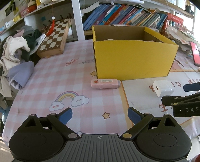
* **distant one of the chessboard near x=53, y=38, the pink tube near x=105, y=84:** chessboard
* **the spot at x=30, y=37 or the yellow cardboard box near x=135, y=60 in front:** yellow cardboard box near x=135, y=60
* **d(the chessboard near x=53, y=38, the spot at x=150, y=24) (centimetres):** 64
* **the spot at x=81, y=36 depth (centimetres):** 50
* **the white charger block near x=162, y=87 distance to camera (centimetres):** 19
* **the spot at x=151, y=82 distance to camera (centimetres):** 24
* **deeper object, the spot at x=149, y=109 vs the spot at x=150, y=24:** spot at x=150, y=24
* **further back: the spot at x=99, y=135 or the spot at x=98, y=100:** spot at x=98, y=100
